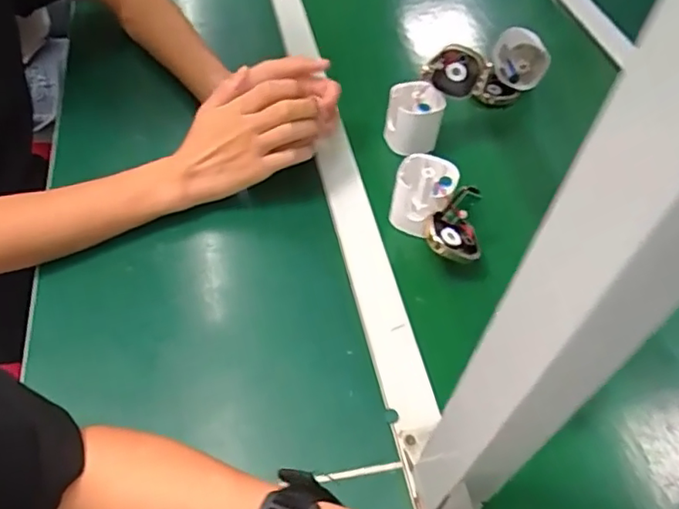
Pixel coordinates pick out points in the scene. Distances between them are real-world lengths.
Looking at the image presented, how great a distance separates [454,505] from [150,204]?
378mm

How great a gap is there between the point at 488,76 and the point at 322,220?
31.4 centimetres

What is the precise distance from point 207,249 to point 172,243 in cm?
3.7

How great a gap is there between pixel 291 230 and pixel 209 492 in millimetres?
320

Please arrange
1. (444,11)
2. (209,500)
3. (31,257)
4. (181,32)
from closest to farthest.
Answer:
(209,500) → (31,257) → (181,32) → (444,11)

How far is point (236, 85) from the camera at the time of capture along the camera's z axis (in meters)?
0.583

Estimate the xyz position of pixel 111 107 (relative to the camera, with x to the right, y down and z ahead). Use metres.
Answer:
(-0.284, -0.183, 0.698)

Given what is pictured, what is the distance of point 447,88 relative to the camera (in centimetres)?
65.1

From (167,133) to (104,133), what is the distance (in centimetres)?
7.5

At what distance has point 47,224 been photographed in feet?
1.729

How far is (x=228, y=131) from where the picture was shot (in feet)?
1.856

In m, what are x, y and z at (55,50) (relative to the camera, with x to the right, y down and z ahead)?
(-0.545, -0.392, 1.069)

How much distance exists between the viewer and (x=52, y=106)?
1051mm

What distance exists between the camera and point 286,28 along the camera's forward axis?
935 millimetres

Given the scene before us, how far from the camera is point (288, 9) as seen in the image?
0.901m

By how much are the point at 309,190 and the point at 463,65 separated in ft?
0.723

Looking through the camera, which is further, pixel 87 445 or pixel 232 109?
pixel 232 109

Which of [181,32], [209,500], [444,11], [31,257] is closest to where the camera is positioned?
[209,500]

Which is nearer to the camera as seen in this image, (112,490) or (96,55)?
(112,490)

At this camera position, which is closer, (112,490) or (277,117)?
(112,490)

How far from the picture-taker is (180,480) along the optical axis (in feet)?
1.078

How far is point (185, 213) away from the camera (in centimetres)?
59.2

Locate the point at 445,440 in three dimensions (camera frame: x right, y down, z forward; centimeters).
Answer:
(6.2, 11.0, 34.5)
